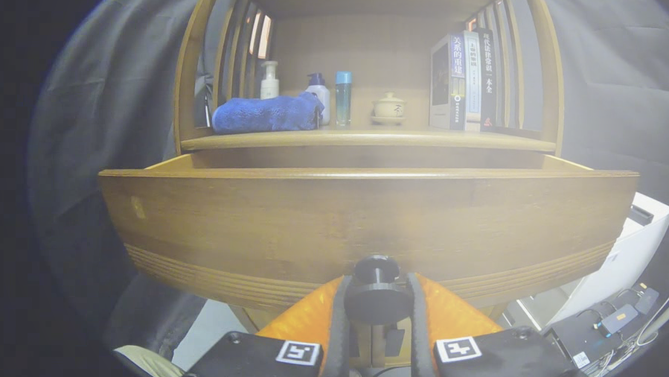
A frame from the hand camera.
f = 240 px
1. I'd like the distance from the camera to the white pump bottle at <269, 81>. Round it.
Approximately 21 inches.
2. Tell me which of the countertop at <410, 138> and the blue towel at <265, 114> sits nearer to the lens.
The nearer one is the countertop.
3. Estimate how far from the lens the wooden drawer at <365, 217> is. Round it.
5 inches, roughly.
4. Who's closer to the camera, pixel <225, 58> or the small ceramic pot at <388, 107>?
It's pixel <225, 58>.
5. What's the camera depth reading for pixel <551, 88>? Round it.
8 inches.
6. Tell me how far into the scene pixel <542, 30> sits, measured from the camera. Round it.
7 inches.
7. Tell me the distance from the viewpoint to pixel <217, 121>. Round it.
Around 14 inches.
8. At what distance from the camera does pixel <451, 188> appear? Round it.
Approximately 5 inches.
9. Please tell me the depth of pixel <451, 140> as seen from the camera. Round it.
About 10 inches from the camera.
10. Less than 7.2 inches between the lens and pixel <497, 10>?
no
